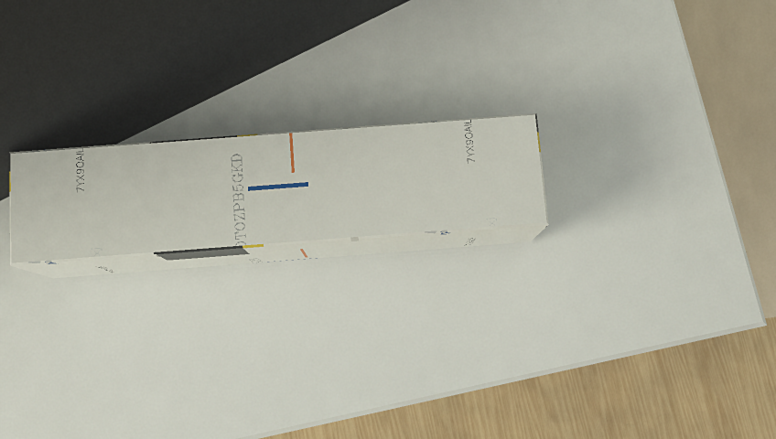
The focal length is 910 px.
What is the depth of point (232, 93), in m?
0.386
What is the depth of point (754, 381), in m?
1.087
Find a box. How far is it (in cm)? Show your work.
Location: (276, 197)
Opposite edges: (10, 216), (543, 177)
Size in pixels = sqrt((543 - 10)^2 + (216 - 177)^2) = 534 px
Real size: about 19.5 cm
Distance from the camera = focal length * real size / size in pixels = 910 * 19.5 / 534 = 33.2 cm
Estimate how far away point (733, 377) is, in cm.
108.8
